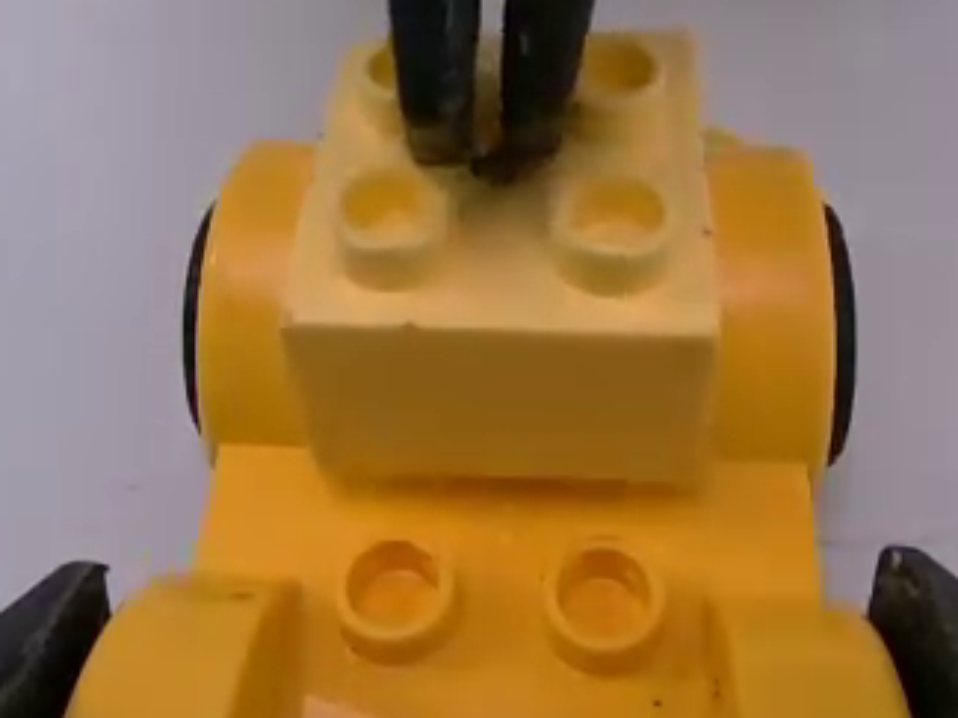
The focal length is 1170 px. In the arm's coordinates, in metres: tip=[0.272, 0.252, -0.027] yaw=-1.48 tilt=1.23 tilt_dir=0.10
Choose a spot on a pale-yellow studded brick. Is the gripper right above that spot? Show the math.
Pale-yellow studded brick: pixel (504, 400)
Where the gripper would land: (494, 624)
Offset right in the image ≈ 0.002 m
Offset up in the image ≈ 0.009 m
Image right, in the arm's axes = (cos(yaw), sin(yaw)) = (cos(-1.48), sin(-1.48)) = (0.091, -0.996)
Image up, in the arm's axes = (-sin(yaw), cos(yaw)) = (0.996, 0.091)
Move = offset right × image right + offset up × image up = 0.002 × (0.091, -0.996) + 0.009 × (0.996, 0.091) = (0.009, -0.001) m
New position = tip + move = (0.272, 0.252) + (0.009, -0.001) = (0.281, 0.251) m
Length of the move = √(0.009² + (-0.001)²) = 0.009 m
Lined up (within 0.02 m)? 0.009 < 0.02, so yes
